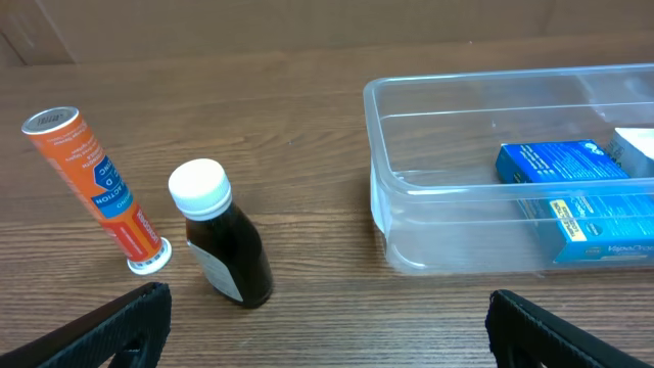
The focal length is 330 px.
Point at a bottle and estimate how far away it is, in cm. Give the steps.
Position in the image: (223, 238)
Opposite edges: (192, 250), (248, 220)
Span in pixels = √((248 − 192)² + (250 − 220)²) = 64 px
Actual span ≈ 3.7 cm
Depth = focal length × actual span ÷ span in pixels = 330 × 3.7 ÷ 64 = 19.1 cm
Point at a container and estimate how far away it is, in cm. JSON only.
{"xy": [453, 223], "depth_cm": 20.4}
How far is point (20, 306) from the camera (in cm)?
24.8
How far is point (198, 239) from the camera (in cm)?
19.1
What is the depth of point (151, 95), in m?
0.478
